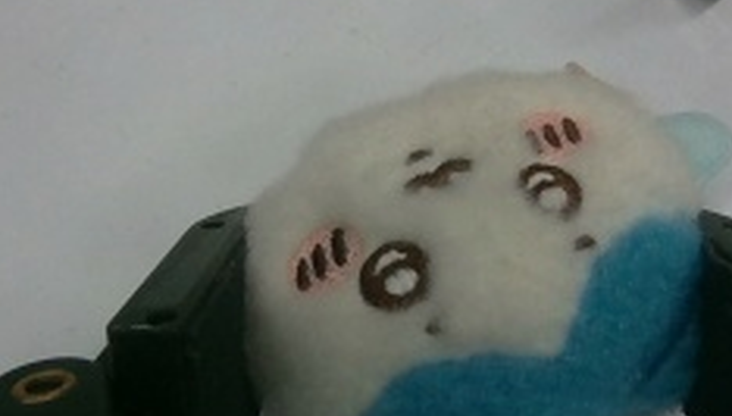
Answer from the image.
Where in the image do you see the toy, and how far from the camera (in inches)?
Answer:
473,311, 3 inches
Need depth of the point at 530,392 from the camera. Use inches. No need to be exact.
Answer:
3 inches.
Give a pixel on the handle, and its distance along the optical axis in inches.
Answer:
No handle in view.
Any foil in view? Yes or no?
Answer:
No.
